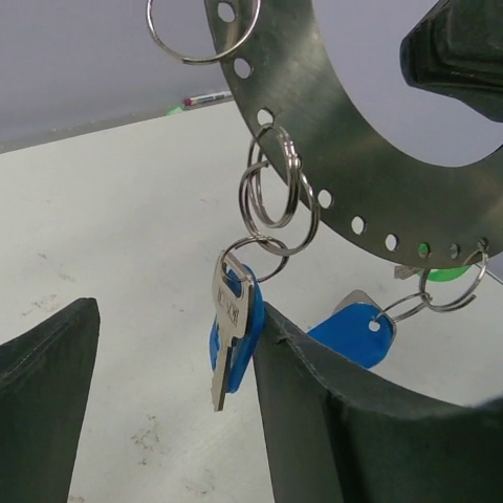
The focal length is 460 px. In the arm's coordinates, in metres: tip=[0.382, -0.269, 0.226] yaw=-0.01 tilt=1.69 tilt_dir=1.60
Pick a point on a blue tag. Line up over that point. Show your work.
Blue tag: at (242, 353)
Spot straight below the gripper: (173, 308)
Error right in the image ≈ 0.018 m
Error up in the image ≈ -0.022 m
Image right, in the arm's axes = (cos(yaw), sin(yaw)) = (cos(-0.01), sin(-0.01)) = (1.000, -0.010)
Image up, in the arm's axes = (-sin(yaw), cos(yaw)) = (0.010, 1.000)
Move = error right × image right + error up × image up = 0.018 × (1.000, -0.010) + (-0.022) × (0.010, 1.000) = (0.018, -0.022) m
New position = tip + move = (0.382, -0.269) + (0.018, -0.022) = (0.400, -0.291) m
Distance to move = √(0.018² + (-0.022)²) = 0.028 m
Already lined up (within 0.02 m)? 0.028 ≥ 0.02, so no
